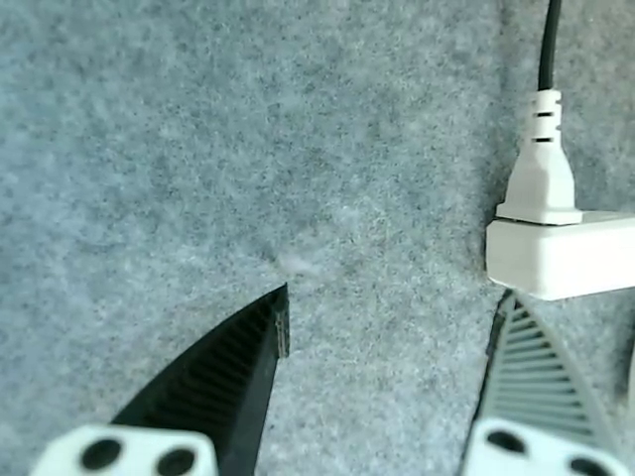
How much is the distance from the corner socket seen at column 561, row 256 to the spot at column 315, row 179, in mm? Answer in JSON.
Answer: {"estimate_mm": 73}
What is the distance between the camera and the spot at column 101, row 205, in mm? Answer in JSON.
Answer: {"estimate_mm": 125}
In three-dimensional space, how far apart are the spot at column 140, row 75 and the spot at column 109, row 251, in mm? Answer in JSON.
Answer: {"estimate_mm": 49}
Depth reading at the corner socket seen at column 561, row 256, in mm? Answer in JSON.
Answer: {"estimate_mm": 125}
